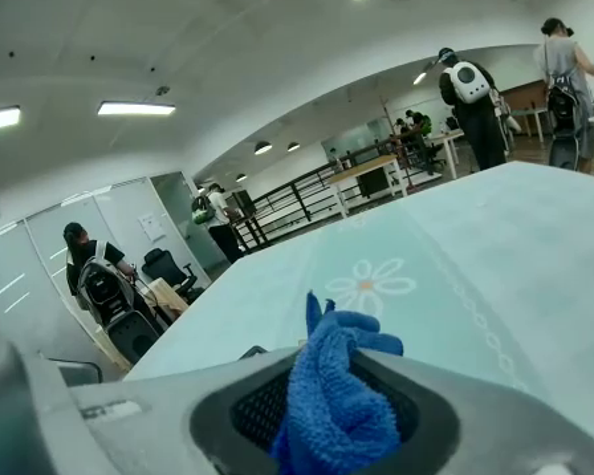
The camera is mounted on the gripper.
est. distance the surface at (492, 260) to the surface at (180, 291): 3.25 m.
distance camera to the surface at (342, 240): 0.53 m.
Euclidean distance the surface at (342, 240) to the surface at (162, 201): 4.27 m.
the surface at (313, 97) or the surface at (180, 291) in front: The surface at (180, 291).
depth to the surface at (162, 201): 3.67 m.
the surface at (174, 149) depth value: 3.88 m.
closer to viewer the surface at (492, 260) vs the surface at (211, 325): The surface at (492, 260).
